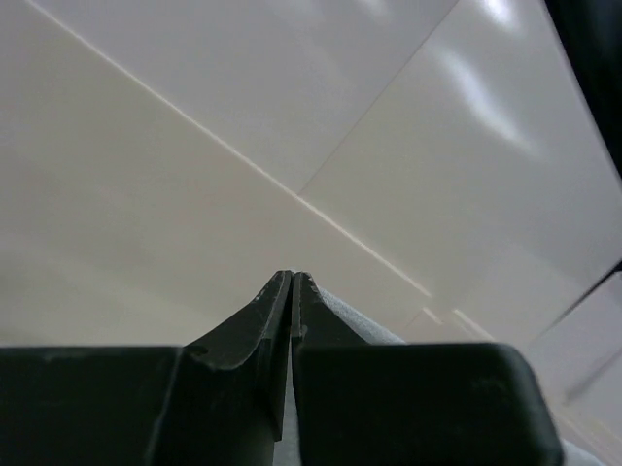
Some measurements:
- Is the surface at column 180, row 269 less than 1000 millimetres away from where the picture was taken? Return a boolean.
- true
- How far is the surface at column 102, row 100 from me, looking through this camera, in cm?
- 55.1 centimetres
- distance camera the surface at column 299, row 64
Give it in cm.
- 66.5 centimetres
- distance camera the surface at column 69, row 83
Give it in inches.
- 20.7 inches
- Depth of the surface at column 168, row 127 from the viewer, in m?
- 0.605 metres
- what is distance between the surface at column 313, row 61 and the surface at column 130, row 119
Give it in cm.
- 32.6 centimetres
